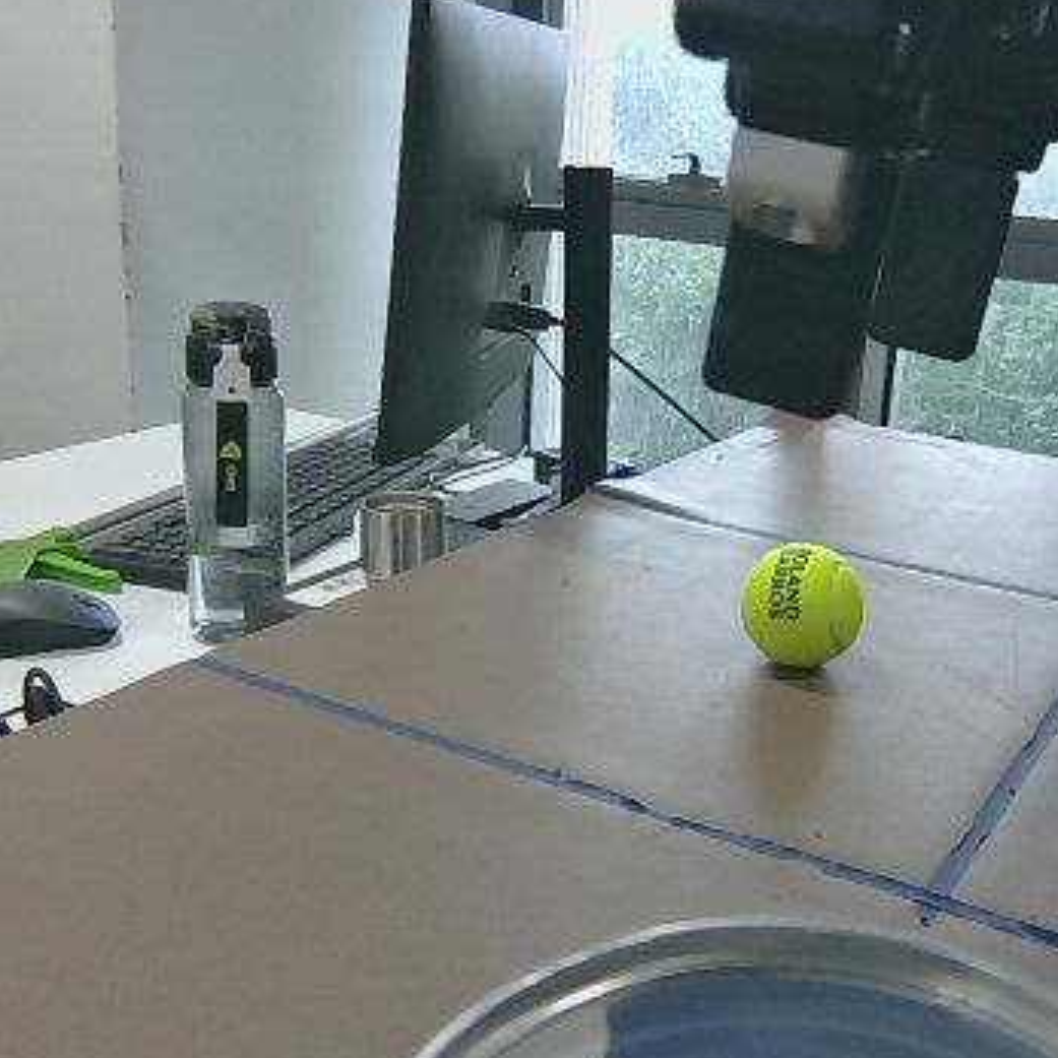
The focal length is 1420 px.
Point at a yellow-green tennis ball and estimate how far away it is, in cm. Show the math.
Location: (806, 589)
Edge pixels: (801, 544), (801, 666)
Size in the image = 666 - 544 = 122 px
Real size: about 6.8 cm
Depth = focal length * real size / size in the image = 1420 * 6.8 / 122 = 79.1 cm
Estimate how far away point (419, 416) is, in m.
1.108
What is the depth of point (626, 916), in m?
0.539
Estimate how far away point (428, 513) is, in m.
1.005
